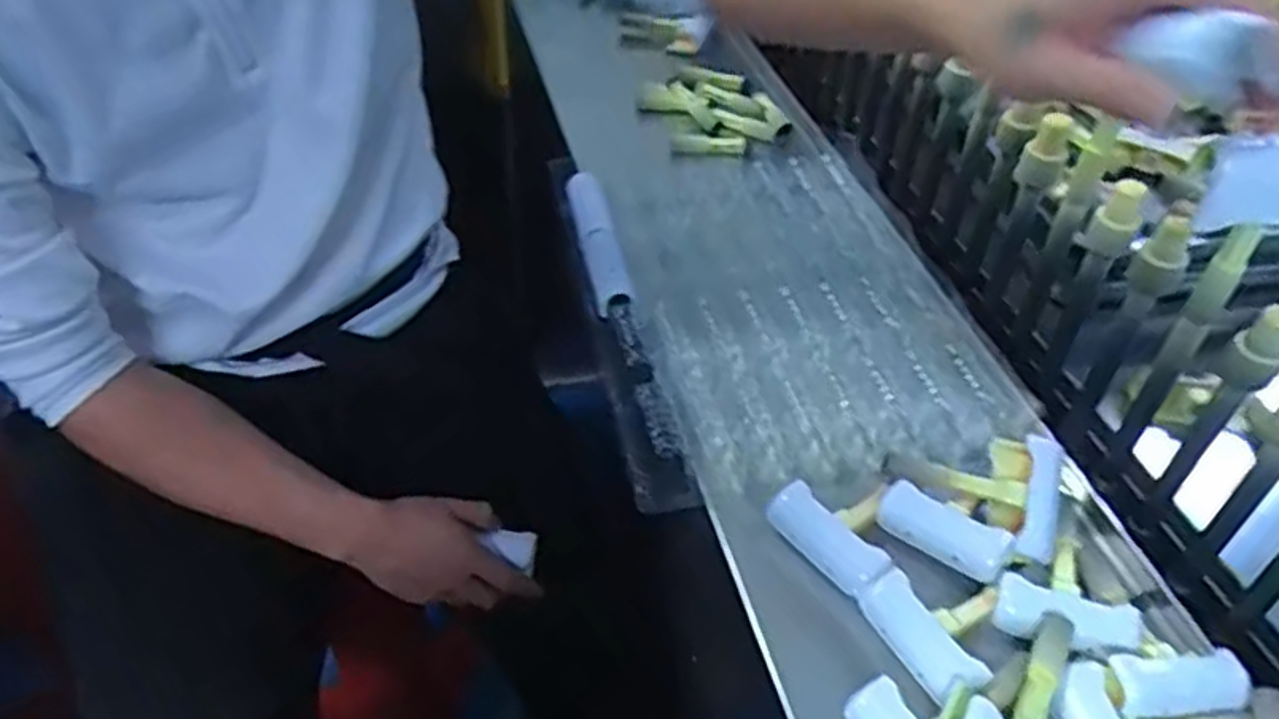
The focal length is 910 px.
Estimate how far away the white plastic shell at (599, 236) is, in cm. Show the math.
Edge pixels: (569, 178), (608, 316)
Physical size ≈ 11.5 cm
Apparent size = sqrt((608 - 569)^2 + (316 - 178)^2) = 143 px
Distance from the camera = focal length * physical size / apparent size = 910 * 11.5 / 143 = 73.2 cm
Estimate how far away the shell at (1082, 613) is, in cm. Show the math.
Edge pixels: (997, 599), (1142, 639)
Physical size ≈ 8.3 cm
Apparent size = sqrt((1142 - 997)^2 + (639 - 599)^2) = 150 px
Distance from the camera = focal length * physical size / apparent size = 910 * 8.3 / 150 = 50.4 cm
